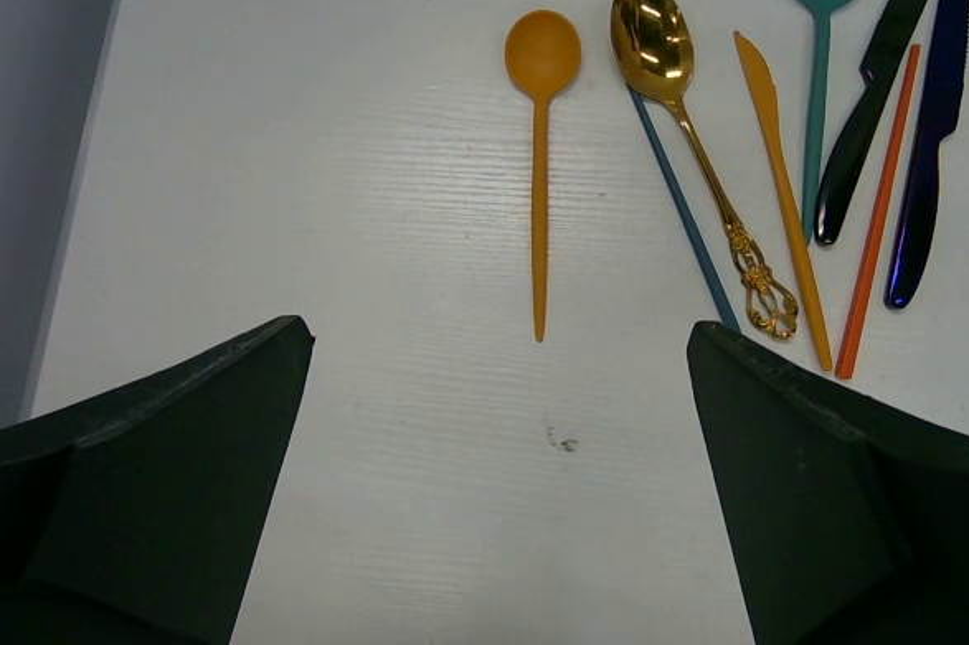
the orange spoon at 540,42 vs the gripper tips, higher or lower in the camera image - higher
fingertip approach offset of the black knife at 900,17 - 24.2 centimetres
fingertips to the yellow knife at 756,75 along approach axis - 21.9 centimetres
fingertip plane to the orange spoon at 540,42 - 22.8 centimetres
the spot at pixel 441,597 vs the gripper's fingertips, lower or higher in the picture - lower
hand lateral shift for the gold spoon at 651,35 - 7.1 centimetres to the right
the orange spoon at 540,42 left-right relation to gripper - right
